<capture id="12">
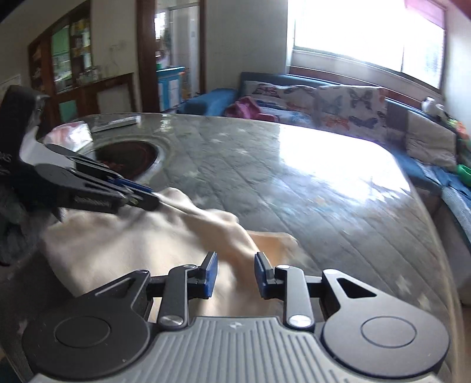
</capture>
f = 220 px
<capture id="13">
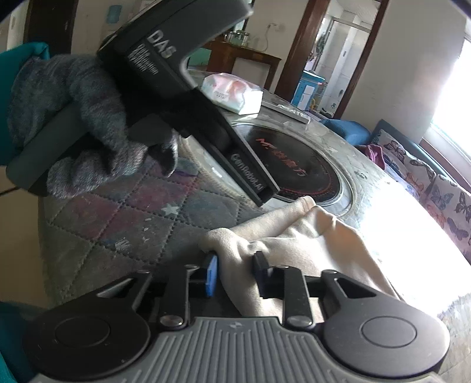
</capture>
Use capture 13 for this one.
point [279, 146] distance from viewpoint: 39.1 cm
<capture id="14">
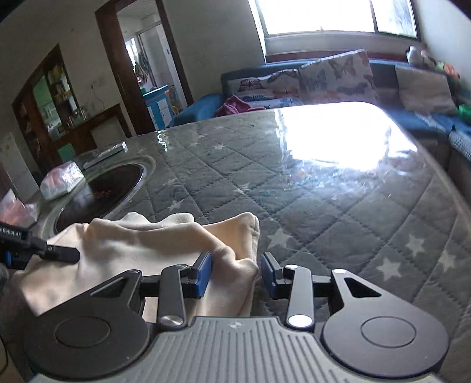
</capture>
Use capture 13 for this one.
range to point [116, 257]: 15.1 cm
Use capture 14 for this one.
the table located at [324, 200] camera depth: 21.8 cm
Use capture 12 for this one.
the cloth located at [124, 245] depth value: 18.5 cm
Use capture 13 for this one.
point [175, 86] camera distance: 9.6 cm
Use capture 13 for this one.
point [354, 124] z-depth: 142.0 cm
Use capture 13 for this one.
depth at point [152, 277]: 8.4 cm
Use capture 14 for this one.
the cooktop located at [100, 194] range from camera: 38.9 cm
